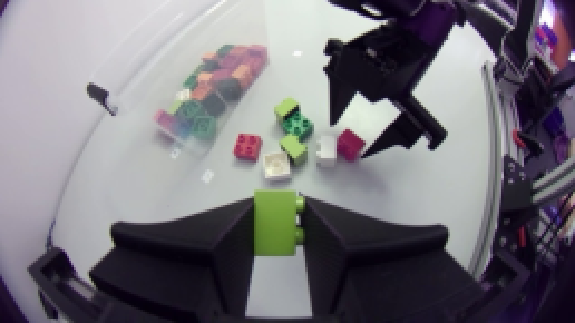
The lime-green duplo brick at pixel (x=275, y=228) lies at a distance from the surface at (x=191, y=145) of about 22.3 cm.
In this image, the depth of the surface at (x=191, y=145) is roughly 26.9 cm.
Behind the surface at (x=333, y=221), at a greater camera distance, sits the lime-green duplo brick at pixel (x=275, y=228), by 2.5 cm.
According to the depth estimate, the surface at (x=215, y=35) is 21.0 cm from the camera.
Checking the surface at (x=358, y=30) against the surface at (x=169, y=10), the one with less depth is the surface at (x=169, y=10).
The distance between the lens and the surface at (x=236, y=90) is 31.7 cm.
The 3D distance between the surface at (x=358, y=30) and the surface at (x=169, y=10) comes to 40.1 cm.
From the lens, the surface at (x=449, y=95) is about 27.6 cm away.
